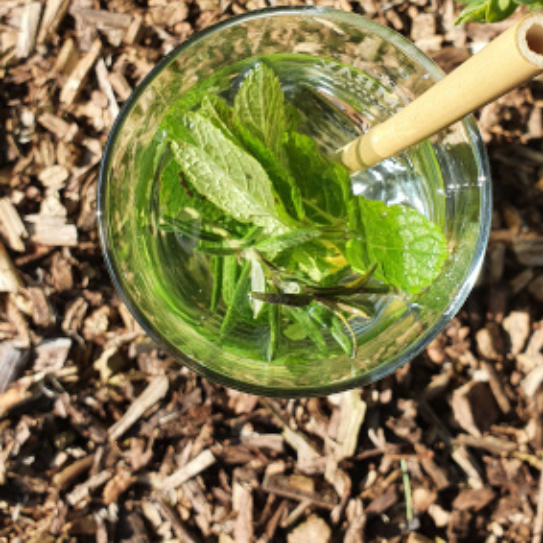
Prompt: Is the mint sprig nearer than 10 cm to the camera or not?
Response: No

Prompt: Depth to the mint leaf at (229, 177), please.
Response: 30.0 cm

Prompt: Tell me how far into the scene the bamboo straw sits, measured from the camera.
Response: 26.6 cm

